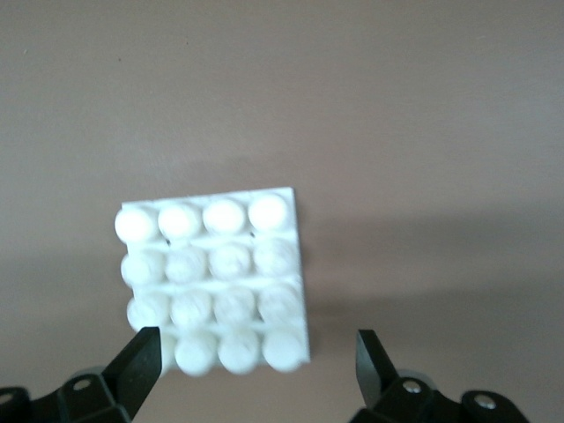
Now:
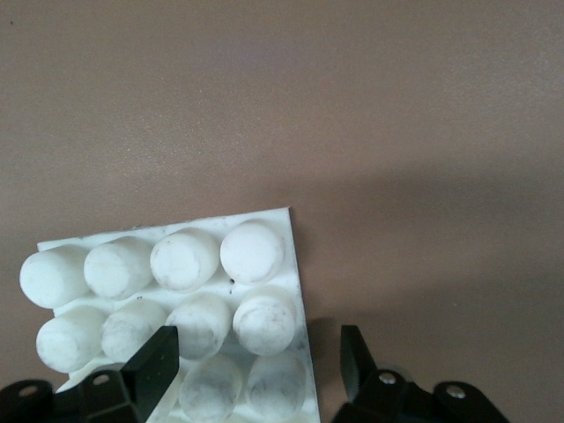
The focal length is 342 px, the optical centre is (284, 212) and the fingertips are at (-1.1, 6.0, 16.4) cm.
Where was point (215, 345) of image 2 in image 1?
[241, 272]
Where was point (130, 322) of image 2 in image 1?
[187, 255]
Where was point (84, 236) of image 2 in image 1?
[154, 200]
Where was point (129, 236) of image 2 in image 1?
[187, 201]
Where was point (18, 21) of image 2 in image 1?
[123, 59]
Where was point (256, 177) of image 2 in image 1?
[272, 168]
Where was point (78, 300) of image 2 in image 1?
[150, 243]
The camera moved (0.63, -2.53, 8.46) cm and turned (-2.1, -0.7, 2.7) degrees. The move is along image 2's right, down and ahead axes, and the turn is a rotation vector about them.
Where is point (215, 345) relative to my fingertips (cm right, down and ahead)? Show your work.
In image 1: (241, 272)
Lens distortion: small
Corrected for the turn = (241, 272) rotated by (2.1, 0.7, -2.7) degrees = (248, 261)
Parallax in y = 261 - 345 = -84 px
Pixels from centre = 261 - 212 = 49 px
Depth = (focal length · move down - pixels from centre · move ahead) / parallax = (342 · (-2.53) - 49 · 8.46) / (-84) = (-865.26 - 414.54) / (-84) = -1279.8 / (-84) = 15.2 cm
Right of the camera = (x - centre x) · depth / focal length = (215 - 284) · 15.2 / 342 = -3.1 cm
Down from the camera = (y - centre y) · depth / focal length = (345 - 212) · 15.2 / 342 = 5.9 cm
From the fingertips = (right, down, depth) - fingertips = (-3.1, 5.9, 15.2) - (-1.1, 6.0, 16.4) = (-2.0, -0.1, -1.2) cm
Between the fingers? maybe
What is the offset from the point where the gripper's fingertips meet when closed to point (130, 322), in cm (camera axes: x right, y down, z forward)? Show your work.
In image 1: (187, 255)
Lens distortion: small
Corrected for the turn = (187, 255) rotated by (2.1, 0.7, -2.7) degrees = (194, 247)
Parallax in y = 247 - 322 = -75 px
Pixels from centre = 247 - 212 = 35 px
Depth = (focal length · move down - pixels from centre · move ahead) / parallax = (342 · (-2.53) - 35 · 8.46) / (-75) = (-865.26 - 296.1) / (-75) = -1161.36 / (-75) = 15.5 cm
Right of the camera = (x - centre x) · depth / focal length = (130 - 284) · 15.5 / 342 = -7.0 cm
Down from the camera = (y - centre y) · depth / focal length = (322 - 212) · 15.5 / 342 = 5.0 cm
From the fingertips = (right, down, depth) - fingertips = (-7.0, 5.0, 15.5) - (-1.1, 6.0, 16.4) = (-5.9, -1.0, -0.9) cm
Between the fingers? no
